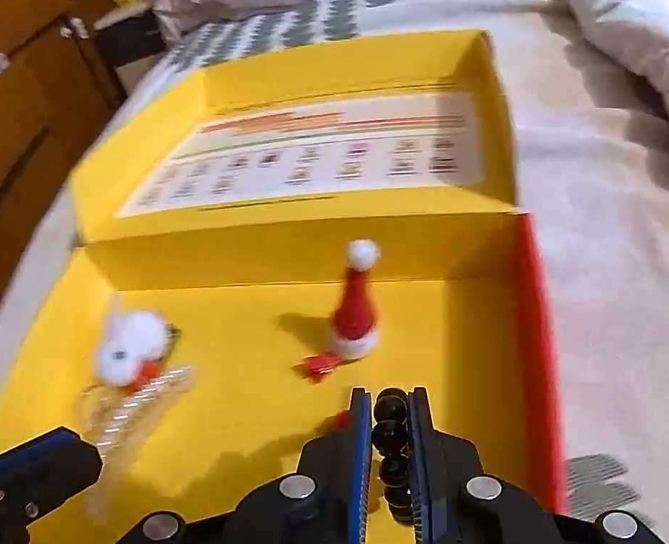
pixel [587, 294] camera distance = 0.239 m
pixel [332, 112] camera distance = 0.392 m
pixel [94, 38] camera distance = 1.263 m
